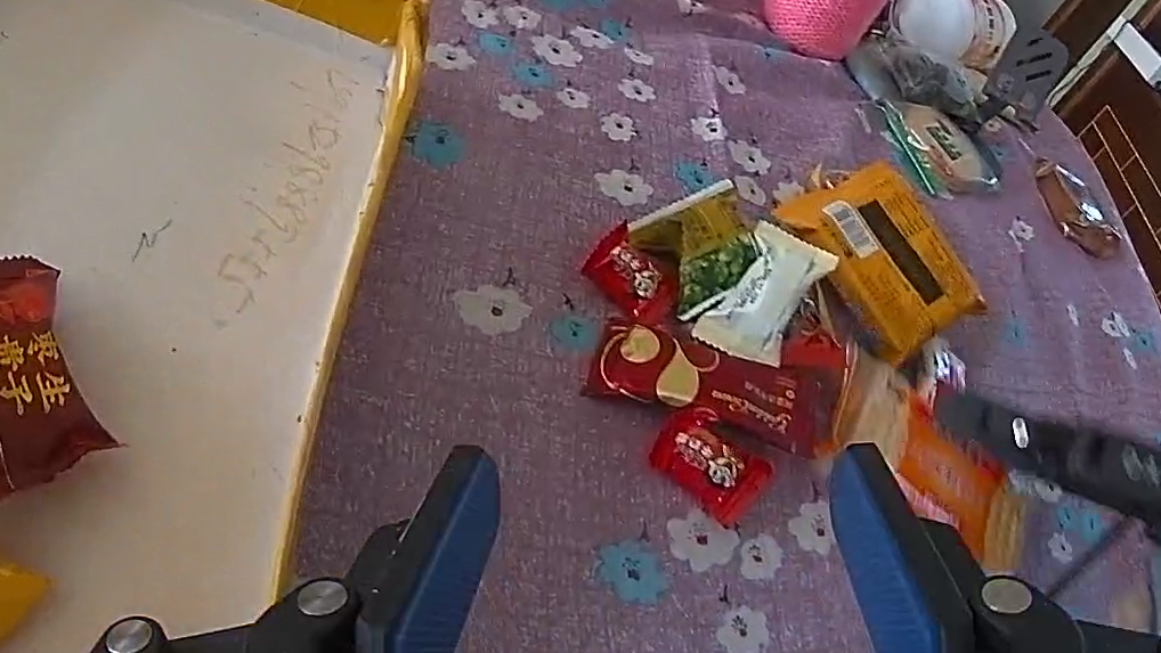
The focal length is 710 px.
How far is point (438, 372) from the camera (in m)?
0.22
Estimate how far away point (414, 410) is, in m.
0.21
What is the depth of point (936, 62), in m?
0.53
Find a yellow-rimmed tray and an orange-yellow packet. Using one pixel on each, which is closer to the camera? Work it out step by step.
Yellow-rimmed tray: pixel (156, 103), depth ~ 21.7 cm
Orange-yellow packet: pixel (898, 272), depth ~ 33.0 cm
Compare the depths: 21.7 < 33.0
Closer to the camera: yellow-rimmed tray
